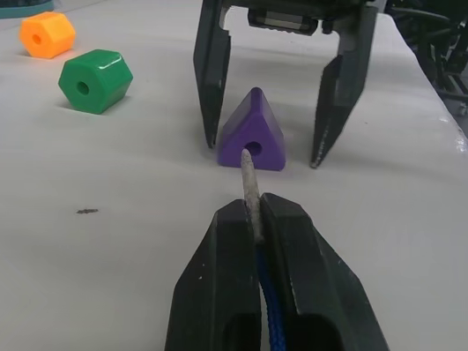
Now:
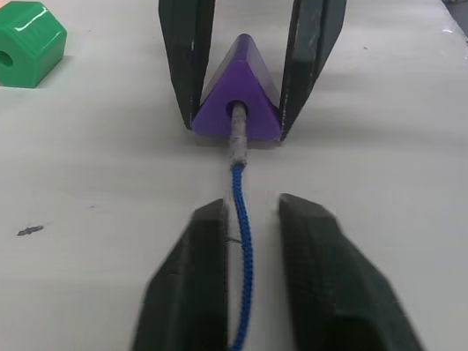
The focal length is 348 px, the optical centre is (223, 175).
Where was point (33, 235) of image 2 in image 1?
[89, 215]
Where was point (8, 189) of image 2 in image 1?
[71, 181]
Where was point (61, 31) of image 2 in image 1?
[129, 76]
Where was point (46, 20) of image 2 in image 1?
[120, 65]
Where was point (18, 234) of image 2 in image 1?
[78, 212]
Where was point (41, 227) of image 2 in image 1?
[96, 209]
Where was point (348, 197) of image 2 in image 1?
[348, 225]
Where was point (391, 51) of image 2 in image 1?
[394, 128]
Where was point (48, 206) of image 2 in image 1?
[103, 197]
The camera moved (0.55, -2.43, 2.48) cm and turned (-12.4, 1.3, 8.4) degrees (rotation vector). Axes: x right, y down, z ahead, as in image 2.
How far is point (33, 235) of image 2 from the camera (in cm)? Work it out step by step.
In image 1: (89, 215)
Lens distortion: small
Corrected for the turn = (89, 215) rotated by (12.4, -1.3, -8.4) degrees = (83, 159)
Shift in y = 159 - 235 = -76 px
Pixels from centre = 159 - 175 = -16 px
Depth = (focal length × move down - pixels from centre × move ahead) / shift = (348 × (-2.43) - (-16) × 2.48) / (-76) = (-845.64 - (-39.68)) / (-76) = -805.96 / (-76) = 10.6 cm
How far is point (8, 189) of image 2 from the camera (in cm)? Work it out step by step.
In image 1: (71, 181)
Lens distortion: small
Corrected for the turn = (71, 181) rotated by (12.4, -1.3, -8.4) degrees = (56, 128)
Shift in y = 128 - 189 = -61 px
Pixels from centre = 128 - 175 = -47 px
Depth = (focal length × move down - pixels from centre × move ahead) / shift = (348 × (-2.43) - (-47) × 2.48) / (-61) = (-845.64 - (-116.56)) / (-61) = -729.08 / (-61) = 12.0 cm
